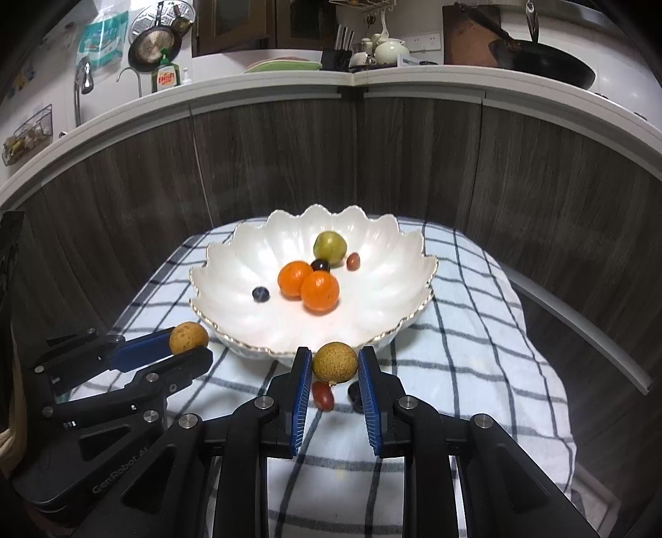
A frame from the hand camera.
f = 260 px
Measured from the camera, the surface at (281, 277) is 12.0 inches away.
Measured from the camera, the surface at (181, 397) is 8.2 inches away.
Measured from the camera, the surface at (328, 325) is 11.0 inches away.
Measured from the camera, the surface at (323, 220) is 15.5 inches away.
Measured from the camera, the surface at (503, 375) is 7.9 inches away.
Measured from the camera, the surface at (216, 310) is 10.4 inches away.
In this image, the depth of the surface at (541, 205) is roughly 12.9 inches.
Straight-line distance, the surface at (216, 310) to the surface at (503, 375): 12.3 inches.
